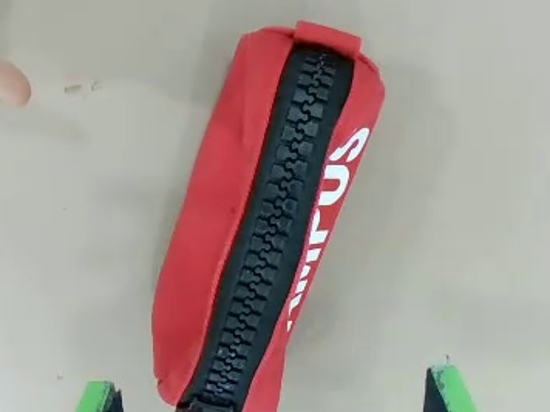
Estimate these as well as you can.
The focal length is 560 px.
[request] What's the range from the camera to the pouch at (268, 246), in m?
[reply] 0.232
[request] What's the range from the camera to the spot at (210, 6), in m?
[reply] 0.298
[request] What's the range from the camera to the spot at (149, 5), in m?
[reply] 0.294
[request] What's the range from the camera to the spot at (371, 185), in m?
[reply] 0.332
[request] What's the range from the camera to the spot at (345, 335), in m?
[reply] 0.355
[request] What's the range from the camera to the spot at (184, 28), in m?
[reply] 0.300
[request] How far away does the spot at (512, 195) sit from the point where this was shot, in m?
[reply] 0.342
